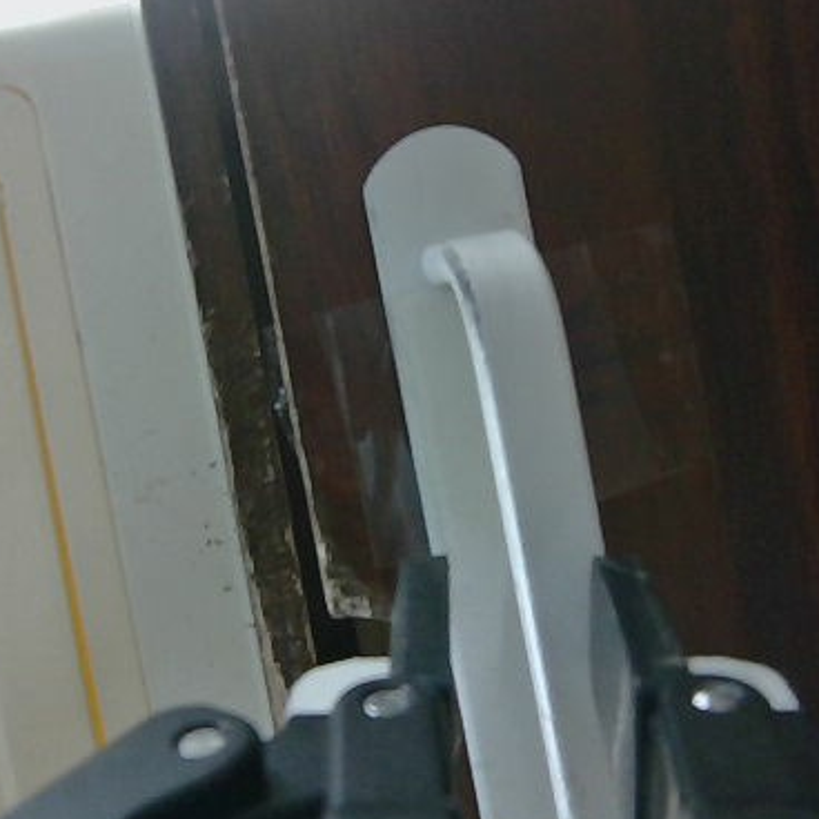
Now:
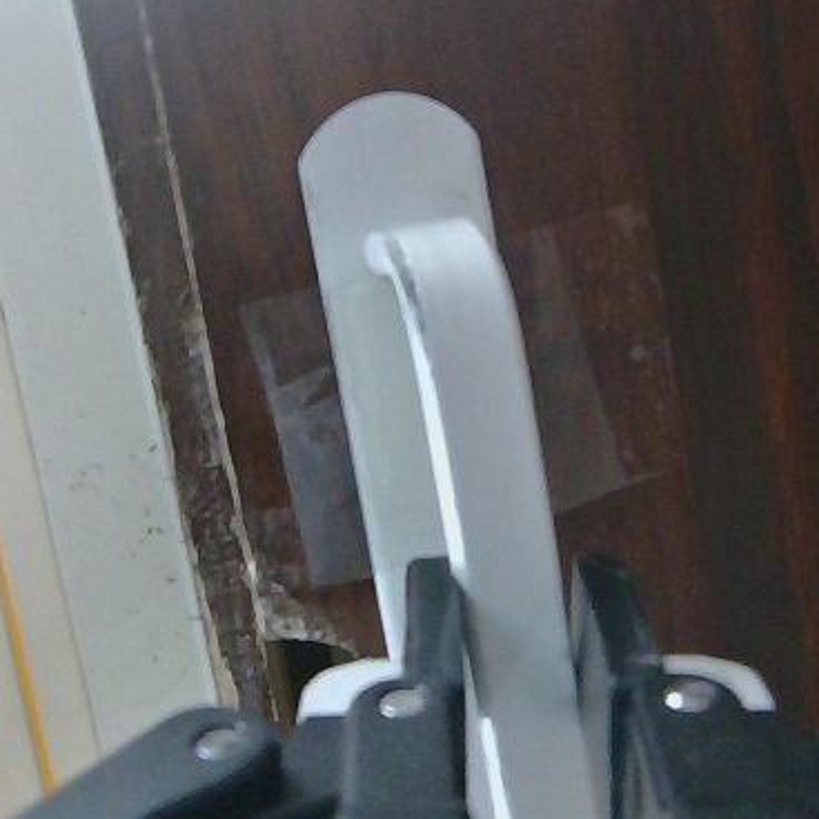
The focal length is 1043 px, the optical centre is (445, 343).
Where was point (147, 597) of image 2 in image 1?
[207, 605]
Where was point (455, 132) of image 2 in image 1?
[501, 160]
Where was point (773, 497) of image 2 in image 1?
[796, 517]
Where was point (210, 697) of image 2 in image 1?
[263, 702]
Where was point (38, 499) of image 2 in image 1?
[108, 512]
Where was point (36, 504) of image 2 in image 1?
[105, 516]
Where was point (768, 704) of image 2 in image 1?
on the gripper
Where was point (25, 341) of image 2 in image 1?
[99, 364]
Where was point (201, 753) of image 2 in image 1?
on the gripper
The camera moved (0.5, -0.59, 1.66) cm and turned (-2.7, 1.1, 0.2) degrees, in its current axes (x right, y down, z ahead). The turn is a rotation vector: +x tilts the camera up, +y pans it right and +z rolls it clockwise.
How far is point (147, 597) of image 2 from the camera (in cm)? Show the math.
Match in image 1: (207, 605)
Lens distortion: small
With the camera's turn undone = (207, 605) rotated by (2.7, -1.1, -0.2) degrees = (189, 555)
Shift in x = 189 - 147 = 42 px
Pixels from centre = 189 - 445 = -256 px
Depth = (focal length * move right - pixels from centre * move ahead) / shift = (1043 * 0.5 - (-256) * 1.66) / 42 = (521.5 - (-424.96)) / 42 = 946.46 / 42 = 22.5 cm
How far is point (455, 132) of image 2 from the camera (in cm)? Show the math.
Match in image 1: (501, 160)
Lens distortion: small
With the camera's turn undone = (501, 160) rotated by (2.7, -1.1, -0.2) degrees = (481, 109)
Shift in x = 481 - 455 = 26 px
Pixels from centre = 481 - 445 = 36 px
Depth = (focal length * move right - pixels from centre * move ahead) / shift = (1043 * 0.5 - 36 * 1.66) / 26 = (521.5 - 59.76) / 26 = 461.74 / 26 = 17.8 cm
